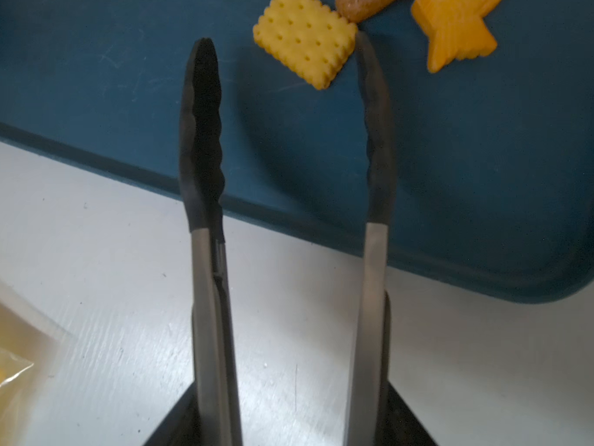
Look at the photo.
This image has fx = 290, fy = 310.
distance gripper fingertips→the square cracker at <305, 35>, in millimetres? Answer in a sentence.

From the end effector fingertips to the square cracker at <305, 35> it is 150 millimeters.

